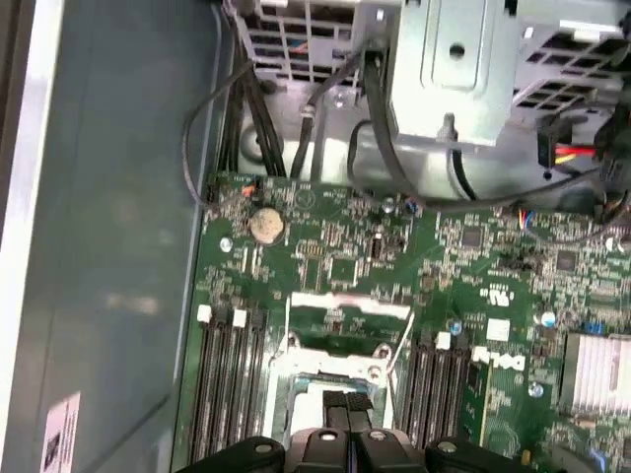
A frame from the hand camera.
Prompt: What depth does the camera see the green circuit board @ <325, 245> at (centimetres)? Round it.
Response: 24 centimetres.

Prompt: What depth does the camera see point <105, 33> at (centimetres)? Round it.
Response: 13 centimetres.

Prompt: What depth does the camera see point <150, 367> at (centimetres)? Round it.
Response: 20 centimetres.

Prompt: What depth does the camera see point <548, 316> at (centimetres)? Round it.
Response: 22 centimetres.

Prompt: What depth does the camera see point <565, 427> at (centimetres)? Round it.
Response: 23 centimetres.

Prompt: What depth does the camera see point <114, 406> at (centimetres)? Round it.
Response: 16 centimetres.

